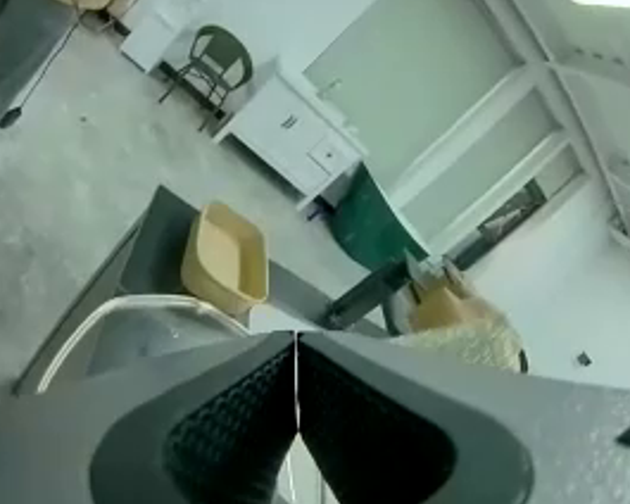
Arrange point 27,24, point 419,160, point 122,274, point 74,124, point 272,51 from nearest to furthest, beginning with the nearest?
point 122,274
point 27,24
point 74,124
point 272,51
point 419,160

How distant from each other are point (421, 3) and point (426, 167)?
1658 mm

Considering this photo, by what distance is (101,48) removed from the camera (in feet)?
6.76

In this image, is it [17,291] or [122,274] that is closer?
[122,274]

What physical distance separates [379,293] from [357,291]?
1.70 inches

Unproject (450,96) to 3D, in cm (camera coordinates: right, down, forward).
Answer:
(139.6, -151.4, 324.6)

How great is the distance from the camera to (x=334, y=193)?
3389mm

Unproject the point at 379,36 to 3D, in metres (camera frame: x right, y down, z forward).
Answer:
(0.601, -1.887, 2.770)

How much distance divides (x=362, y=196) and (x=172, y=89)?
1.89 metres

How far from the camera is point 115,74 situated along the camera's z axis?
2.04 metres

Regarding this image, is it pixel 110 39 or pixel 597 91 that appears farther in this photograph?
pixel 597 91

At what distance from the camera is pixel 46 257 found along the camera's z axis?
1058 mm

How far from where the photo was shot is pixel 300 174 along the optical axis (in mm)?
3000

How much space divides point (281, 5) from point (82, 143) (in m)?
2.02

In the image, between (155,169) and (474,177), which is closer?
(155,169)

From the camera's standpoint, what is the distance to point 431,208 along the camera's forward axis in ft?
13.13

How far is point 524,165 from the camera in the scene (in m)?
3.80

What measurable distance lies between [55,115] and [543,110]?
175.00 inches

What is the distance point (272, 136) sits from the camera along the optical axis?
274.3 centimetres

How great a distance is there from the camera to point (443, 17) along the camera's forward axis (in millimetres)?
2719

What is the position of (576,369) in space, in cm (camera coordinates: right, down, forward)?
(343.6, 173.2, 432.3)

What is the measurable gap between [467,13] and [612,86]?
149.0 cm

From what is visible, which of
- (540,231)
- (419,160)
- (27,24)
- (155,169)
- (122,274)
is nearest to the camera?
(122,274)
